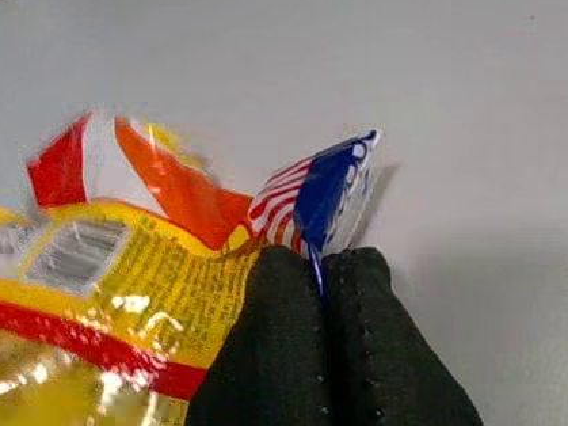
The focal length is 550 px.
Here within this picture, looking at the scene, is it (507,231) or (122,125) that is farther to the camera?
(122,125)

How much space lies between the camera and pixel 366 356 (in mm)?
67

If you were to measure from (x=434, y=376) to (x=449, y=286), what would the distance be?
38mm

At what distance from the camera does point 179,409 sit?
101 millimetres

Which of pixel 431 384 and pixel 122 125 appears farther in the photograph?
pixel 122 125

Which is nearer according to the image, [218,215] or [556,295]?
[556,295]

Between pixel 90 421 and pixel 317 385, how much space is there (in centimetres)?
5.8

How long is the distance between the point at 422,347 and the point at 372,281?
1.6cm

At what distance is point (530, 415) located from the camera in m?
0.085

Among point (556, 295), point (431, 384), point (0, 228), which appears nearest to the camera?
point (431, 384)

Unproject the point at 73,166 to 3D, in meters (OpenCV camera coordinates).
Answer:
(-0.058, -0.013, 0.150)

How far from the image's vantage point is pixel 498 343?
94mm

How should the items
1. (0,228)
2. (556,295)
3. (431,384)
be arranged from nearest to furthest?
(431,384) < (556,295) < (0,228)

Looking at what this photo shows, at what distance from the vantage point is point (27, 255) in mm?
127

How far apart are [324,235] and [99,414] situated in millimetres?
55

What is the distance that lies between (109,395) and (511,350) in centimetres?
7.4

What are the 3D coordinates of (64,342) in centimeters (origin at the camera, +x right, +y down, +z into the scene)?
(-4.5, 2.7, 11.0)

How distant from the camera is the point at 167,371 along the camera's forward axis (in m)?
0.105

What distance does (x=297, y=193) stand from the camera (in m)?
0.121

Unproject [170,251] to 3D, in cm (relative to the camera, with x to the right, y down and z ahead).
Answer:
(-2.7, 0.9, 12.7)

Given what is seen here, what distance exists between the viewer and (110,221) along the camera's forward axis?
13.3 cm

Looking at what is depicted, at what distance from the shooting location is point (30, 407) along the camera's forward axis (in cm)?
10.6

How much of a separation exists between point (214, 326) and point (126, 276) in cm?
2.4
